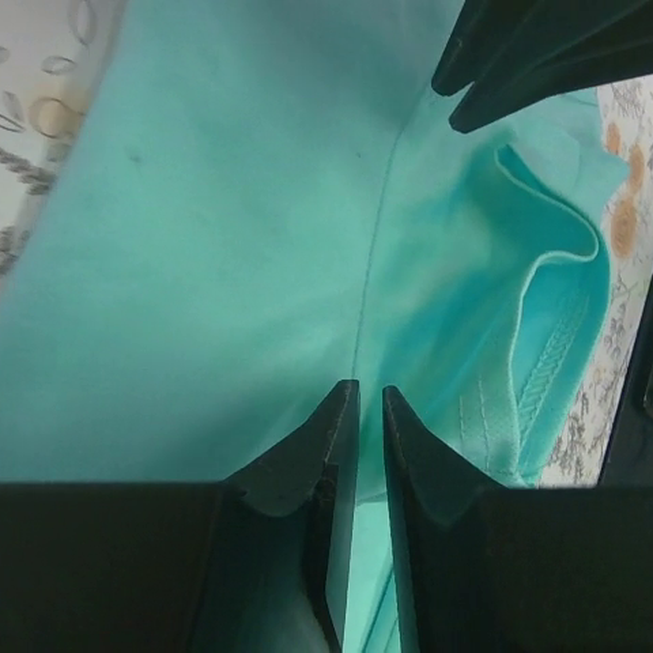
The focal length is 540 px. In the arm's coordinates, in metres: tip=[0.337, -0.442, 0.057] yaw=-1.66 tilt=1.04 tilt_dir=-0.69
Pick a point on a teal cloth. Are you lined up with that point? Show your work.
Teal cloth: pixel (271, 225)
Going straight down, the gripper lands at: (311, 383)
Gap right in the image: about -0.013 m
Gap up in the image: about 0.048 m
Image right, in the arm's axes = (cos(yaw), sin(yaw)) = (cos(-1.66), sin(-1.66)) = (-0.089, -0.996)
Image up, in the arm's axes = (-sin(yaw), cos(yaw)) = (0.996, -0.089)
Move = gap right * image right + gap up * image up = -0.013 * (-0.089, -0.996) + 0.048 * (0.996, -0.089) = (0.049, 0.009) m
Goal = tip + move = (0.337, -0.442) + (0.049, 0.009) = (0.386, -0.433) m
Distance to move = sqrt(0.049^2 + 0.009^2) = 0.050 m
Lined up (within 0.02 m)? 0.050 >= 0.02, so no
